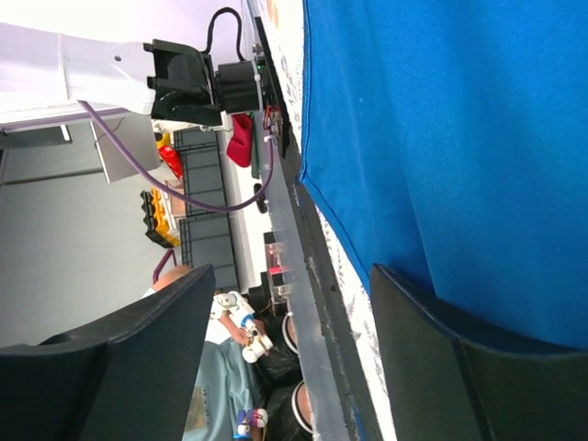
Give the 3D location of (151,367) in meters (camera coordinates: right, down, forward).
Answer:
(-0.033, 0.033, 0.083)

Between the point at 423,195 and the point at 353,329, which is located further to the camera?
the point at 353,329

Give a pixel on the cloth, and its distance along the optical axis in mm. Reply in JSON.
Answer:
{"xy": [441, 138], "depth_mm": 100}

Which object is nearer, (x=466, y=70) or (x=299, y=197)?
(x=466, y=70)

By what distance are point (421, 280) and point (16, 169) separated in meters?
3.676

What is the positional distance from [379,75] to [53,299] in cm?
298.6

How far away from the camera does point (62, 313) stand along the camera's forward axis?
8.096 feet

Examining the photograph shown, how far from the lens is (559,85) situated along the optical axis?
2.57 inches

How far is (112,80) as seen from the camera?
37.1 centimetres

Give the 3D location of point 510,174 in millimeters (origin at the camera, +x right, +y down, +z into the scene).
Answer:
(49, -11, 81)

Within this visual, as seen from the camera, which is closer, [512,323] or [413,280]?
[512,323]

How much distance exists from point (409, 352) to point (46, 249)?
3166 mm

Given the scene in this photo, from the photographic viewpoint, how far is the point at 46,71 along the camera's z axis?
1.128ft

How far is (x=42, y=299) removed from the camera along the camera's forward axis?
250.7cm

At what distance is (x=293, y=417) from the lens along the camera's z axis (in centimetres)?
89.8

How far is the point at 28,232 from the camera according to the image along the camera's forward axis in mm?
2698

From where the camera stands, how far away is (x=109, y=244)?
2.663 m

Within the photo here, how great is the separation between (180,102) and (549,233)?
1.345 ft
